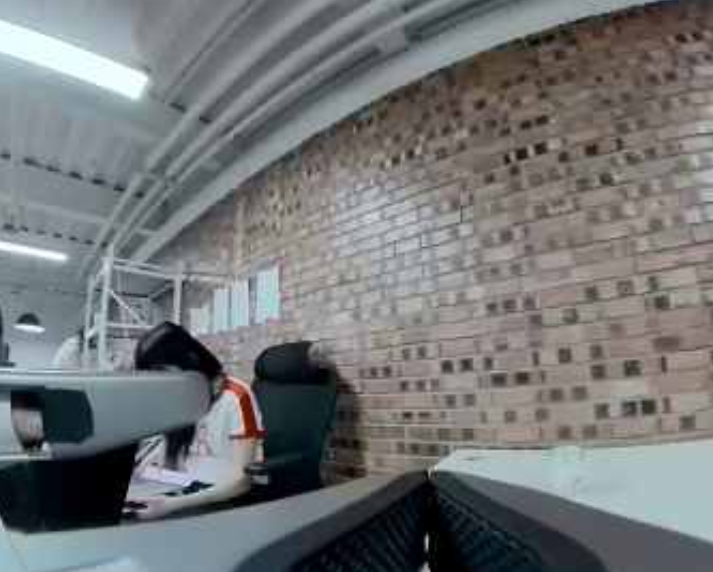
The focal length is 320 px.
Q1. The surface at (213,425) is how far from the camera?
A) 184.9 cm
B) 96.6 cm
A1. B

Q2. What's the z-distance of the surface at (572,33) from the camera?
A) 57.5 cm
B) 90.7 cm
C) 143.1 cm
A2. B

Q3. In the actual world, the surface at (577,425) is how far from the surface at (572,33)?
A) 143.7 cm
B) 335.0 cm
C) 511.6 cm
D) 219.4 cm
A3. A

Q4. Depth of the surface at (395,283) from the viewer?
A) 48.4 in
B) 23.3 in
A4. A

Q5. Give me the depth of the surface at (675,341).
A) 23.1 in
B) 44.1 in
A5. A

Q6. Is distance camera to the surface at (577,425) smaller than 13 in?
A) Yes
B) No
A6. B

